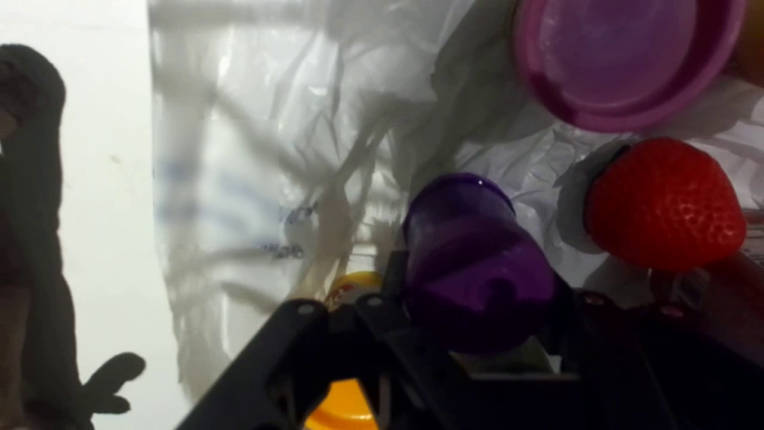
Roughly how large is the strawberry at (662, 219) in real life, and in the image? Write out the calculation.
Actual size ≈ 4.5 cm
Endpoints: (635, 143), (682, 271)
Size in the image = √((682 - 635)² + (271 - 143)²) = 136 px
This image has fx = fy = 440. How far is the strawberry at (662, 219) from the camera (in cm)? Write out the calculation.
Distance from the camera = focal length × actual size / size in the image = 440 × 4.5 / 136 = 14.6 cm
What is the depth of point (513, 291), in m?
0.13
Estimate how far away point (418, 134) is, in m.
0.16
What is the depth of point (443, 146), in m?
0.16
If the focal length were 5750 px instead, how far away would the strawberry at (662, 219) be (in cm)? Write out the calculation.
Distance from the camera = focal length × actual size / size in the image = 5750 × 4.5 / 136 = 190.3 cm
